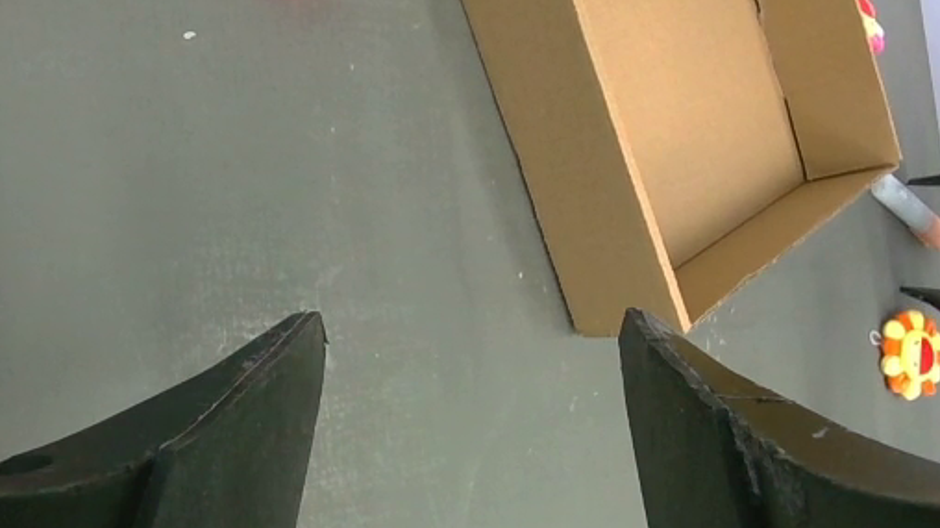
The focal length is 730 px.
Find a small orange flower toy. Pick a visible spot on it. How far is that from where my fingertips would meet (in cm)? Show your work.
Where the fingertips would meet: at (469, 328), depth ≈ 14.9 cm
Small orange flower toy: at (913, 343), depth ≈ 54.7 cm
Ahead = object depth − fingertip depth = 54.7 − 14.9 = 39.8 cm
Right of the fingertips ≈ 34.1 cm
Down from the fingertips ≈ 6.4 cm
Straight-line distance = √(ahead² + right² + down²) = √(39.8² + 34.1² + 6.4²) = 52.8 cm
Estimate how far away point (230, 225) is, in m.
0.247
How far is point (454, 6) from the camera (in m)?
0.321
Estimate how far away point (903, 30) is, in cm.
64.7
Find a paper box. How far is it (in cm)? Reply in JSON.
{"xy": [663, 12], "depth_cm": 41.6}
